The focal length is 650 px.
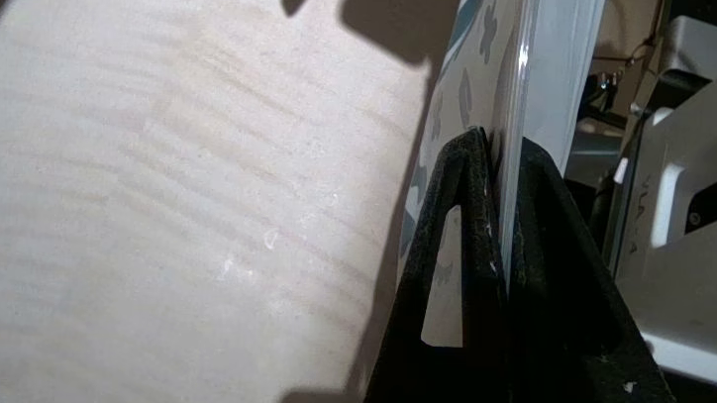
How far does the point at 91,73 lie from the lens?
0.990 ft

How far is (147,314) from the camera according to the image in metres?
0.279

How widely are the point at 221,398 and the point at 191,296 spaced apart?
44 millimetres

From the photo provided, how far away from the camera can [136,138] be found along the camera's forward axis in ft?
0.972

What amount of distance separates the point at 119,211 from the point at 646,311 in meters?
0.320

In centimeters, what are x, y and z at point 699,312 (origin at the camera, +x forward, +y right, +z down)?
(35.6, 20.0, 6.5)

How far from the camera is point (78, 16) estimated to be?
30.8 cm

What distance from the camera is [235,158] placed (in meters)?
0.298

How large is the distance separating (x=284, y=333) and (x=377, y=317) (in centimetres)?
4.0

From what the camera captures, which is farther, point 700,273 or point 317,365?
point 700,273

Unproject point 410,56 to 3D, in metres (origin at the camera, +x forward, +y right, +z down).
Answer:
(0.319, 0.027, -0.072)

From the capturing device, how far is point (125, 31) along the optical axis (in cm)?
30.8

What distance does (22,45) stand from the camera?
302 millimetres

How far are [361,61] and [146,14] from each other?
0.337 ft

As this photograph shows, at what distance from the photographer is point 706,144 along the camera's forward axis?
0.384 m

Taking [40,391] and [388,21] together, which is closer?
[40,391]

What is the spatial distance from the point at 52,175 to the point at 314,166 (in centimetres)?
11.0

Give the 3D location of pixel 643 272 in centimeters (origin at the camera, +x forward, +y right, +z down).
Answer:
(42.2, 19.6, 4.9)

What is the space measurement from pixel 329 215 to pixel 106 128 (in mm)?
105

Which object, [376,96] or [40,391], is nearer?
[40,391]

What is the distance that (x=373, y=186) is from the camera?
301 millimetres
